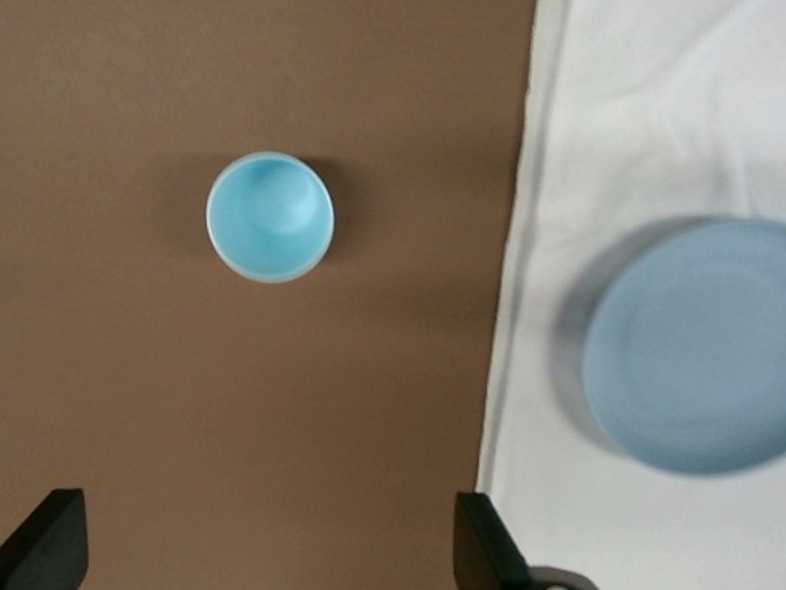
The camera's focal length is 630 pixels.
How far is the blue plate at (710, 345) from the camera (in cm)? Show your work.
True span ≈ 19.2 cm
Edge pixels: (701, 223), (701, 474)
Apparent span = 474 - 223 = 251 px
Depth = focal length · true span / apparent span = 630 · 19.2 / 251 = 48.2 cm
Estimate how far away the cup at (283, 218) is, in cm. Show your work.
True span ≈ 8.0 cm
Edge pixels: (206, 218), (333, 218)
Apparent span = 333 - 206 = 127 px
Depth = focal length · true span / apparent span = 630 · 8.0 / 127 = 39.7 cm
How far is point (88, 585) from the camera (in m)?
0.550
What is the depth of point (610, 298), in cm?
45.0
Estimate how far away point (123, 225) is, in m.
0.462
